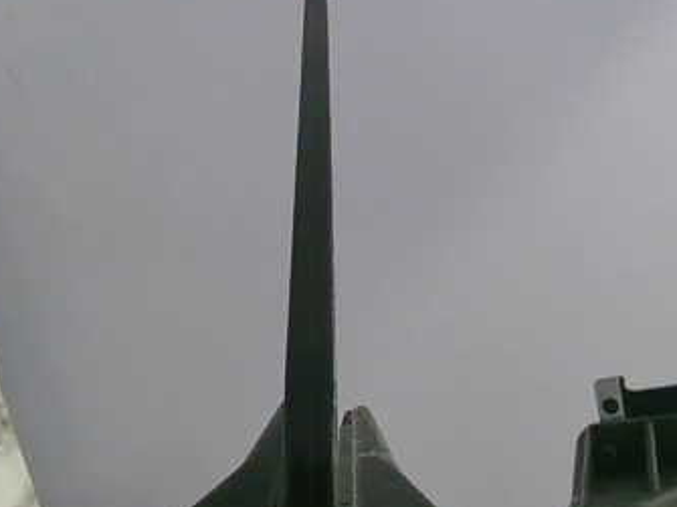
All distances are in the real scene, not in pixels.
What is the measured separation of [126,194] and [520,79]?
0.362 metres

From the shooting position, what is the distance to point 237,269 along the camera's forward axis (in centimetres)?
71.1

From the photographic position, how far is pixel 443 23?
2.325ft

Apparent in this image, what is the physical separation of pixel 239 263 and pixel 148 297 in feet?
0.285

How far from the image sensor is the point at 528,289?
701 millimetres

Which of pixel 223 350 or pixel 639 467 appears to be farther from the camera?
pixel 223 350

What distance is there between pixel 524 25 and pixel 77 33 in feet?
1.286

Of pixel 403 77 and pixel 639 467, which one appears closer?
pixel 639 467

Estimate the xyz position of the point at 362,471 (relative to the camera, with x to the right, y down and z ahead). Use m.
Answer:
(0.003, 0.029, 0.105)

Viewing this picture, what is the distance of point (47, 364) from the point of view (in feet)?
2.326

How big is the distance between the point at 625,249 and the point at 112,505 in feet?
1.696

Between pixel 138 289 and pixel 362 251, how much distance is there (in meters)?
0.203

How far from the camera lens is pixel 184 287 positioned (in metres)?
0.711

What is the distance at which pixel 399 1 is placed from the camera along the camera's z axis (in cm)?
71.1

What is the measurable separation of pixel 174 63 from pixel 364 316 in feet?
0.913

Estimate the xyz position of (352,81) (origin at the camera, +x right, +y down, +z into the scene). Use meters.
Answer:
(0.013, -0.150, 0.711)

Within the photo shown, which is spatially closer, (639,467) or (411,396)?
(639,467)

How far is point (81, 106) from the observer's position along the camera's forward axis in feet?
2.348

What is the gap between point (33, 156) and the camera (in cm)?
71.4

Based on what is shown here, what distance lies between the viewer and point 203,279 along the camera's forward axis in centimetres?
71.1

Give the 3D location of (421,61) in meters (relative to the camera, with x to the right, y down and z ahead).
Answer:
(0.073, -0.167, 0.709)
